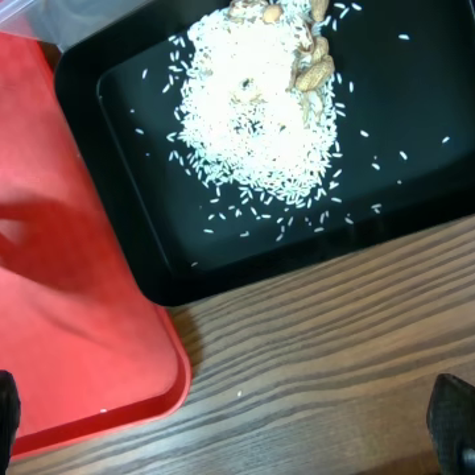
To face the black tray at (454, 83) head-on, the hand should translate 14.2 centimetres right and 4.8 centimetres up.
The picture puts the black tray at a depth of 26.4 centimetres.
